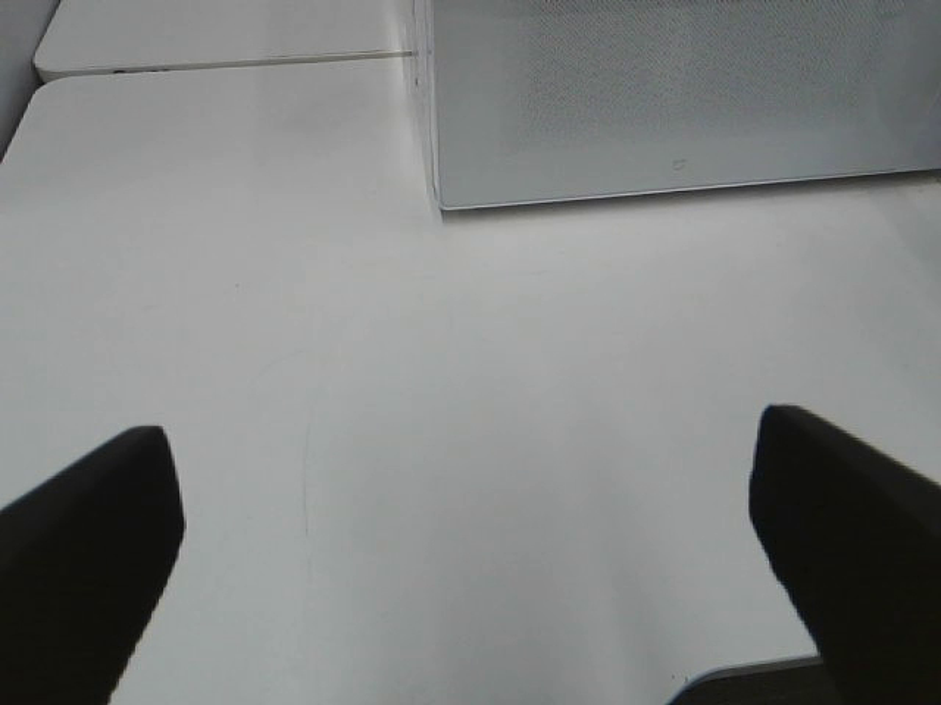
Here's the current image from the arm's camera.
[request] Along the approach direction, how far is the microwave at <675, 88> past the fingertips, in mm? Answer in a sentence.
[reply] Depth-wise, along the approach, the microwave at <675, 88> lies in front of the fingers by 403 mm.
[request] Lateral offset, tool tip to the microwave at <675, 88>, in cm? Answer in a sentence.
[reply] The left/right displacement of the microwave at <675, 88> relative to the tool tip is 14 cm right.
